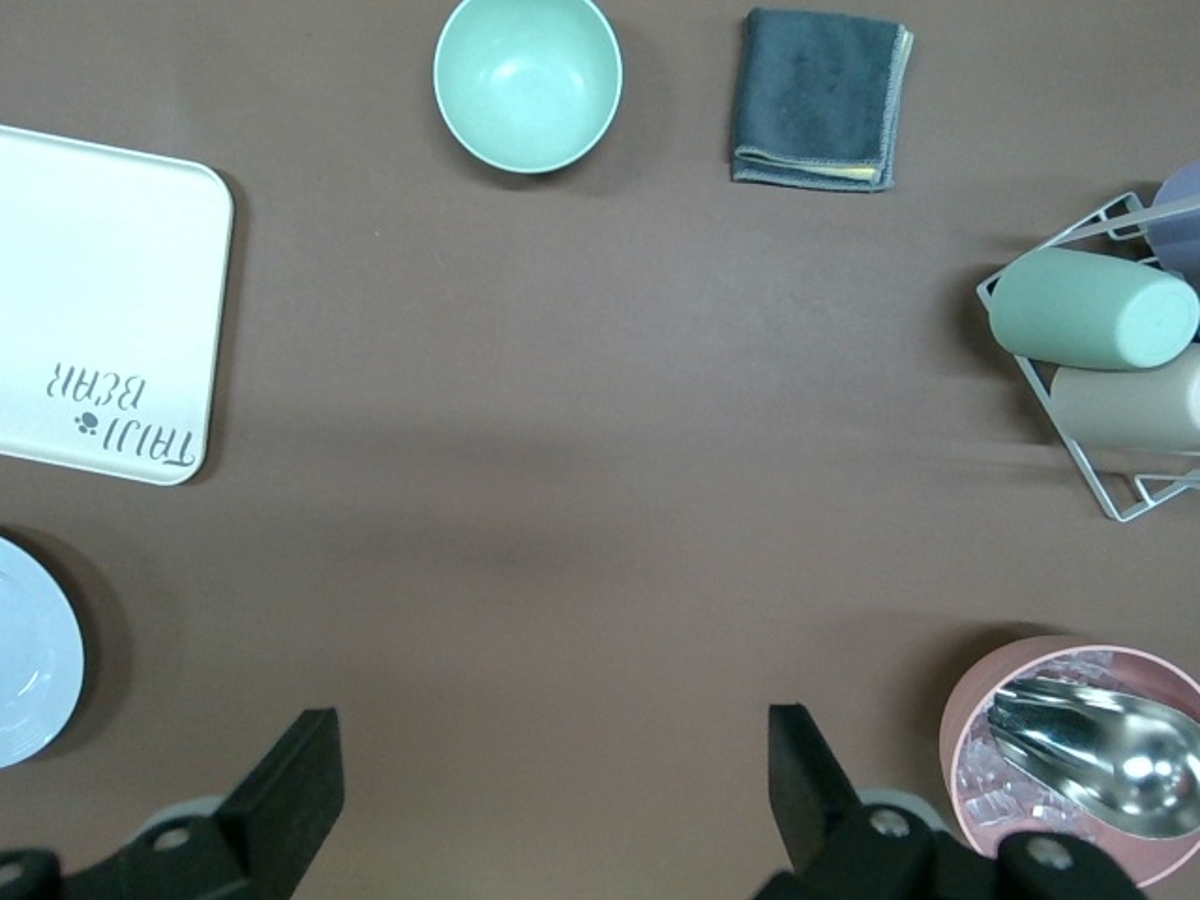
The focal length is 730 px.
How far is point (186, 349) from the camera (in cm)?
60.0
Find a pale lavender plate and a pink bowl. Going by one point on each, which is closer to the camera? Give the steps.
Pale lavender plate: at (29, 647), depth: about 63.0 cm
Pink bowl: at (970, 713), depth: about 53.1 cm
Comparison: 53.1 < 63.0
Closer: pink bowl
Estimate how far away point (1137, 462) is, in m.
0.577
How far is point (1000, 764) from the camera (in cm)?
58.4
